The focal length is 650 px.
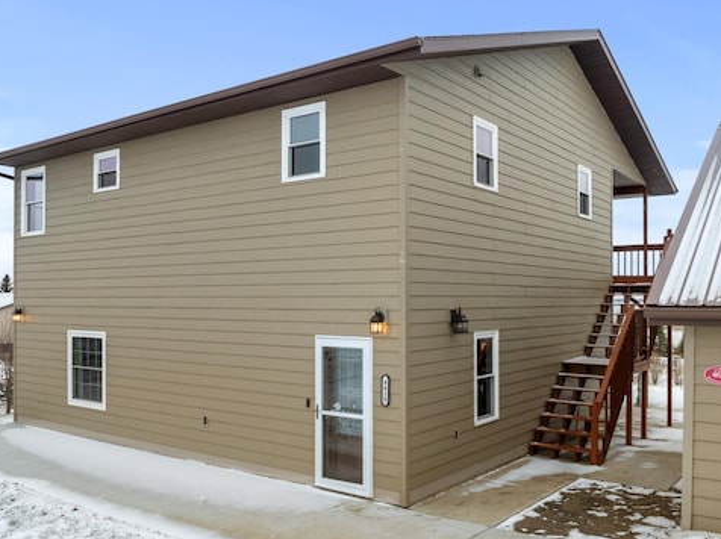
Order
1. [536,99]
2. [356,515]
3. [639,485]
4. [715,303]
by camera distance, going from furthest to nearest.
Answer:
[536,99] > [639,485] > [356,515] > [715,303]

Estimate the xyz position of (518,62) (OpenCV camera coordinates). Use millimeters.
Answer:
(2380, -3110, 9828)

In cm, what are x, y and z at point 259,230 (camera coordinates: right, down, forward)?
(-136, -52, 873)

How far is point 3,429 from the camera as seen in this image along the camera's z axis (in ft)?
39.4

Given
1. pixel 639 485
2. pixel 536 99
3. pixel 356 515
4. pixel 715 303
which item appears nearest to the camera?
pixel 715 303

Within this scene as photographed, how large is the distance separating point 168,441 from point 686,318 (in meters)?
7.56

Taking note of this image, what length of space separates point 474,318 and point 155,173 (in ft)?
17.8

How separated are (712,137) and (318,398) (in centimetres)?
559

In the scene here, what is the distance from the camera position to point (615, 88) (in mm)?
12210

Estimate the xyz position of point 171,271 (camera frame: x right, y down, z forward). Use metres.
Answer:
(-2.89, 0.04, 9.93)

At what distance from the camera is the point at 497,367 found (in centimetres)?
916

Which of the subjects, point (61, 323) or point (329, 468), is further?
point (61, 323)

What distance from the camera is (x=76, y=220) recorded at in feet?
37.8

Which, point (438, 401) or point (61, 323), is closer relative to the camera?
point (438, 401)

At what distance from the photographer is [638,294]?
13.8 meters

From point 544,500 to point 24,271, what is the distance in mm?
10390

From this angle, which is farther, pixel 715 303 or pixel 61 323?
pixel 61 323

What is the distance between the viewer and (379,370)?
24.5ft

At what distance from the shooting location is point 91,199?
11234 millimetres

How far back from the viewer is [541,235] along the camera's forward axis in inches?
412

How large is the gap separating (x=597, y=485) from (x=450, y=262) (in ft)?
11.1

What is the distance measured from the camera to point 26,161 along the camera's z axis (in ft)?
40.2

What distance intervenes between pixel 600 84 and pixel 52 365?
11405 mm
